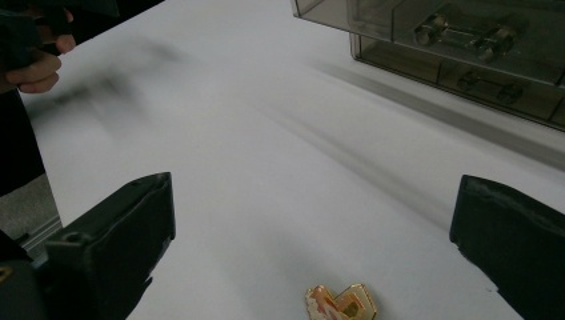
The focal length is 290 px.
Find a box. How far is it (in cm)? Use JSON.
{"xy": [460, 47], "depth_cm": 11.5}
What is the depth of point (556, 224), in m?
0.061
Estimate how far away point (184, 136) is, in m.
0.261
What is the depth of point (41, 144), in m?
0.318
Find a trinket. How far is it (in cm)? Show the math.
Position in the image: (341, 303)
Edges: (307, 302), (373, 302)
Size in the image = 373 − 307 = 66 px
True size ≈ 3.2 cm
Distance from the camera = focal length × true size ÷ size in the image = 290 × 3.2 ÷ 66 = 14.1 cm
